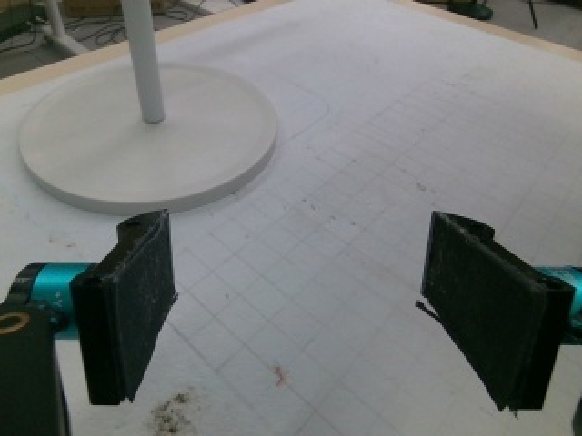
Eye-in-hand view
[INFO] viewer distance to the point at 75,169: 0.271 m
[INFO] viewer distance to the point at 297,366: 0.204 m
[INFO] viewer distance to the point at 4,264: 0.224 m
[INFO] viewer distance to the point at 466,84: 0.447 m
[INFO] viewer distance to the point at 441,180: 0.323 m
[INFO] viewer distance to the point at 190,109: 0.339 m
[INFO] the point at 75,169 ↔ the point at 466,84 distance: 0.404 m
[INFO] measured distance the point at 297,366 to the point at 4,264: 0.183 m
